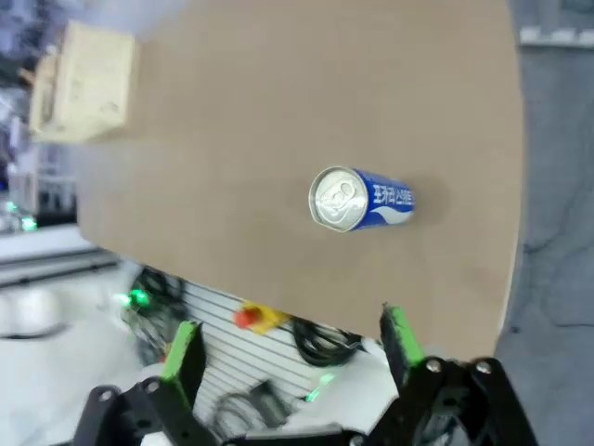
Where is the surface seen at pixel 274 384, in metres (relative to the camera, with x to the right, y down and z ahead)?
(-0.050, 0.345, 0.691)

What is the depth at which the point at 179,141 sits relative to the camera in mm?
612

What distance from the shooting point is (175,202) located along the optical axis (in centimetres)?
62.6

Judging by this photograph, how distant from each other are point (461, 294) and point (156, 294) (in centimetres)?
81.4

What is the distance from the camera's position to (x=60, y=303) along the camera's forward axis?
0.75 meters

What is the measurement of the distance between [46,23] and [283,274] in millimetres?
4983

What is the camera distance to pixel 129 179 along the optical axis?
0.74 metres

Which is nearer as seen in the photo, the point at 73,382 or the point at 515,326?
the point at 515,326

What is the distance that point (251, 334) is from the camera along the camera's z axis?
2.353 ft

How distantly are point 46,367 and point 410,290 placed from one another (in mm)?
2059

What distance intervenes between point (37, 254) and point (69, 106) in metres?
1.08

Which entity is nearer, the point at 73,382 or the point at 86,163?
the point at 86,163

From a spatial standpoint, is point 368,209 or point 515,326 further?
point 515,326

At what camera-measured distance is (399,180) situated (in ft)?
1.23

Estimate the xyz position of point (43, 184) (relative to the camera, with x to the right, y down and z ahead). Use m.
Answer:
(-2.681, -0.473, 2.800)

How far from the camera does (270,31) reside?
46.9cm

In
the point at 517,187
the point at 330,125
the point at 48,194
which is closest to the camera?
the point at 517,187

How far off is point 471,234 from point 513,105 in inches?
5.96

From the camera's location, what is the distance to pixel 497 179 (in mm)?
310

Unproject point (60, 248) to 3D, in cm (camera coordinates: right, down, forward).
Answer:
(-121.0, 9.9, 141.8)

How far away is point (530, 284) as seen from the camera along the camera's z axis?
106.3 centimetres

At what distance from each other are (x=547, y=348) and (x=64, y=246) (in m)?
2.31

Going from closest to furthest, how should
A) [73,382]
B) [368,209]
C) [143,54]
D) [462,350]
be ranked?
[368,209], [462,350], [143,54], [73,382]
